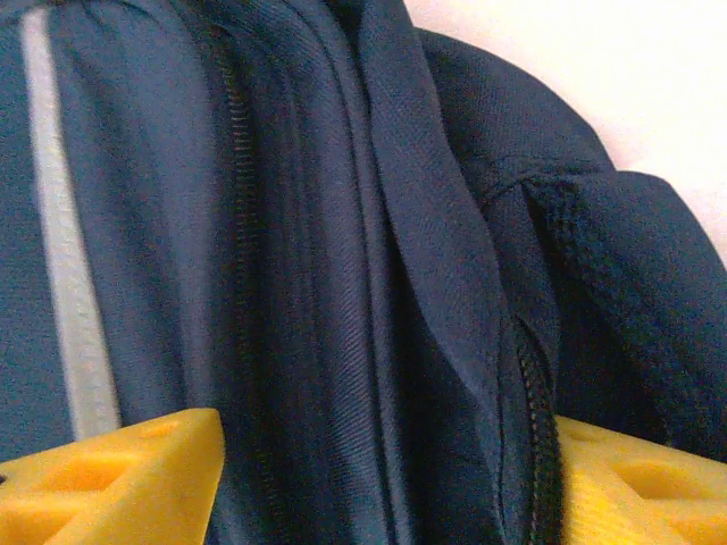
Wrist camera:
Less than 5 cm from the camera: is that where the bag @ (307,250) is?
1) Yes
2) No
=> 2)
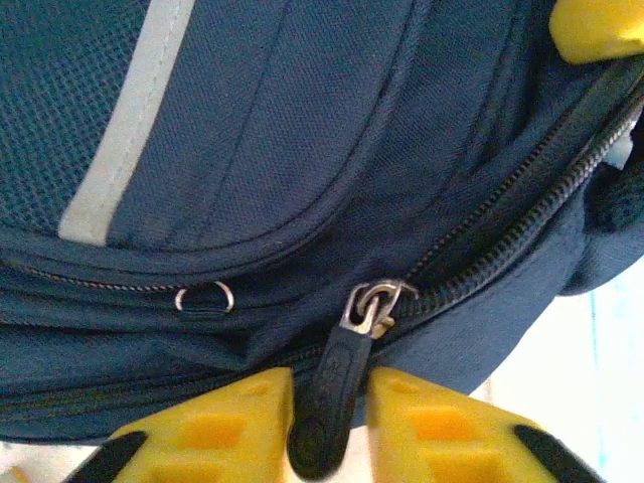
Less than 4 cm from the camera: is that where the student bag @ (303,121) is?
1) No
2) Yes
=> 1)
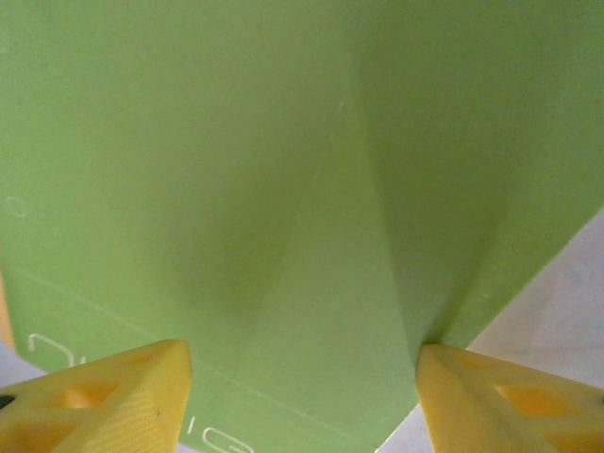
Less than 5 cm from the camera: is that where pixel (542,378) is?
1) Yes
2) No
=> 2)
